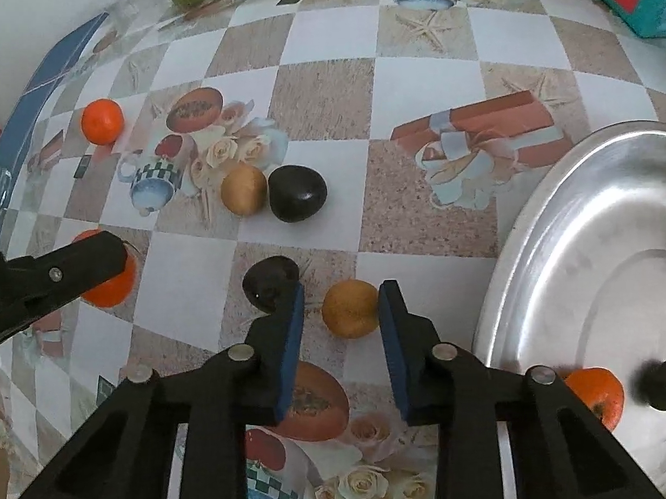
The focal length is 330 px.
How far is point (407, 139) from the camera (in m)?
0.174
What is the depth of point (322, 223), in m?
0.169
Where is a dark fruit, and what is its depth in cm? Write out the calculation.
Location: (298, 188)
Edges: (268, 193), (326, 193)
Size in pixels = 326 − 268 = 58 px
Physical size ≈ 2.8 cm
Depth = focal length × physical size ÷ size in pixels = 330 × 2.8 ÷ 58 = 15.9 cm
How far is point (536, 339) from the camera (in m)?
0.121
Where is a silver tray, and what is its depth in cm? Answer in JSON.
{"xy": [592, 281], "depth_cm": 12.3}
